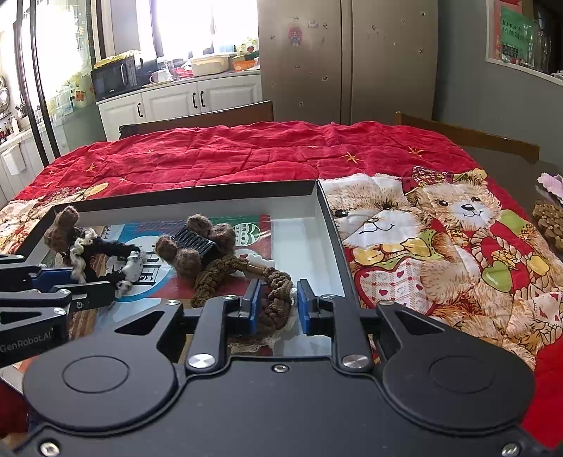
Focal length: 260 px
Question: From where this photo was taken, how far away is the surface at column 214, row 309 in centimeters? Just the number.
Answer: 8.3

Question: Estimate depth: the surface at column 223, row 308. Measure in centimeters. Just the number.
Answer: 8.4

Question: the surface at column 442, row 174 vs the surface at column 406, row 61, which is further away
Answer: surface at column 406, row 61

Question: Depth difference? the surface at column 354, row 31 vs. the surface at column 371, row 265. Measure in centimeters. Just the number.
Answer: 75.3

